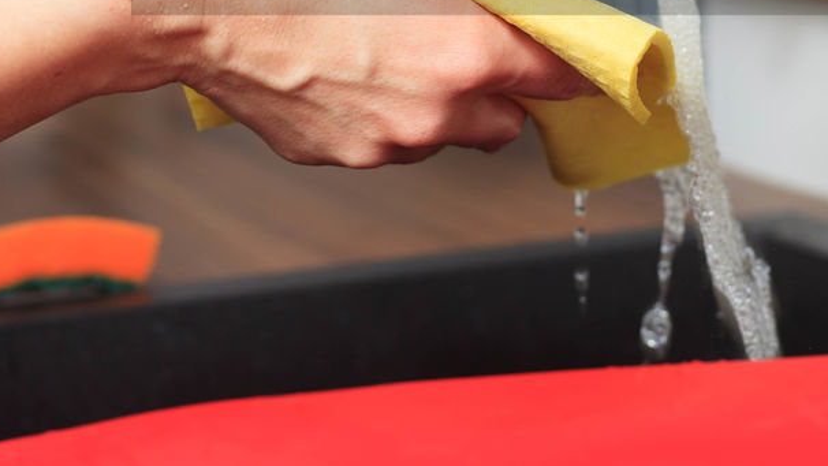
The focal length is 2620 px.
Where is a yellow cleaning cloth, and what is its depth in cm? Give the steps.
Pixel: (593, 52)
Edge pixels: (187, 90), (670, 108)
Apparent span = sqrt((670 - 187)**2 + (108 - 90)**2) = 483 px
Real span ~ 14.8 cm
Depth = focal length * real span / apparent span = 2620 * 14.8 / 483 = 80.3 cm
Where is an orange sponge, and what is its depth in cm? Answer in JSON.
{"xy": [43, 260], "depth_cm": 104.5}
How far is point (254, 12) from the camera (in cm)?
79.4
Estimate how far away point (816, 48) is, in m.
1.22
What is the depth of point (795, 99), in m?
1.23
